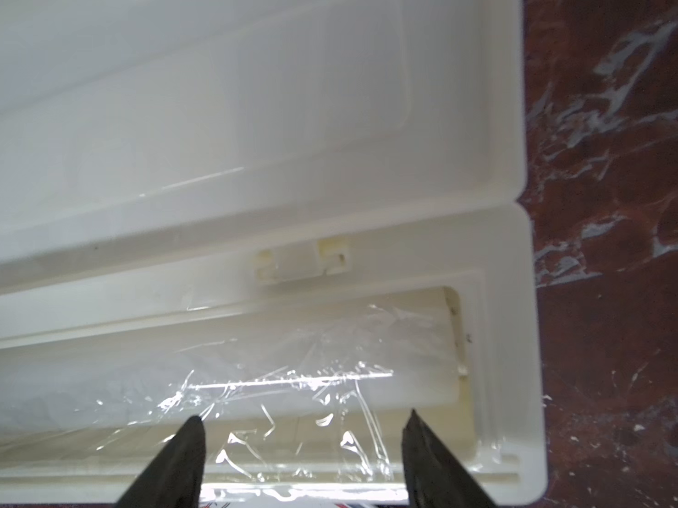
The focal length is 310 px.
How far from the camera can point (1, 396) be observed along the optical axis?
0.118 m

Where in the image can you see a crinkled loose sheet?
[301,406]

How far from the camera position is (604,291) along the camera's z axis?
0.168 metres

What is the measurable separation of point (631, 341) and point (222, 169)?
20.8 centimetres

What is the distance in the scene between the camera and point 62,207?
8.9cm

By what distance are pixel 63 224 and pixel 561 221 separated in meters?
0.207

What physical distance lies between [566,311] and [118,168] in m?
0.205

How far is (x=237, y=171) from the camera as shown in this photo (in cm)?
8.7

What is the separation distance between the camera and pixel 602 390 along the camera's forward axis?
18.0 cm

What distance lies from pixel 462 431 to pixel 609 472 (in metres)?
0.151

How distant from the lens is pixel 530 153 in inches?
6.10

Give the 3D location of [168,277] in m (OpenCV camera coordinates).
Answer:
(-0.057, 0.007, 0.096)

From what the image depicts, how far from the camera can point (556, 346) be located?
0.176m

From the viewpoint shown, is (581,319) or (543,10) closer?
(543,10)

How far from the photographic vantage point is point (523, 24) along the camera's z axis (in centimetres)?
14.3

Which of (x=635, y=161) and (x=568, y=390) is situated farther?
(x=568, y=390)

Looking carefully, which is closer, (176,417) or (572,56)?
(176,417)

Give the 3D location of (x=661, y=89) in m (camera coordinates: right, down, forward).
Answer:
(0.133, -0.065, 0.147)
